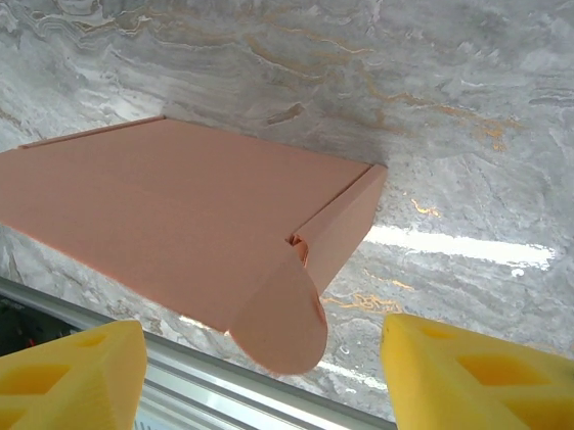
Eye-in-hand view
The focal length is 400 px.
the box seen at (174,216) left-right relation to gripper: left
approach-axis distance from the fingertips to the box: 5.2 cm
